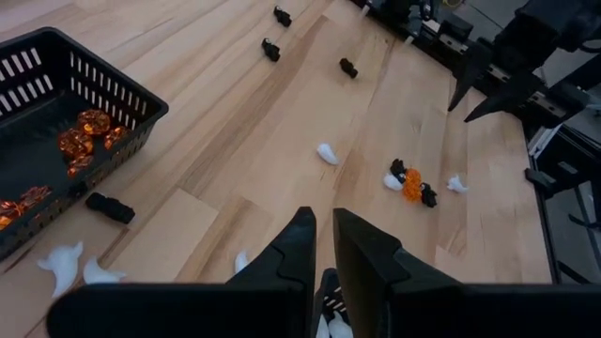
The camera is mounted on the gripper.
Question: Quick question: the white ghost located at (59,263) or the orange rounded decoration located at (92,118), which is closer to the gripper's fingertips?
Answer: The white ghost.

Question: Say right or left: where are the gripper jaws relative to the black basket located at (59,81) in the photo?
Answer: Right.

Question: Direction in the image for moving the black basket located at (59,81) to the white ghost? Answer up or down.
Answer: Down.

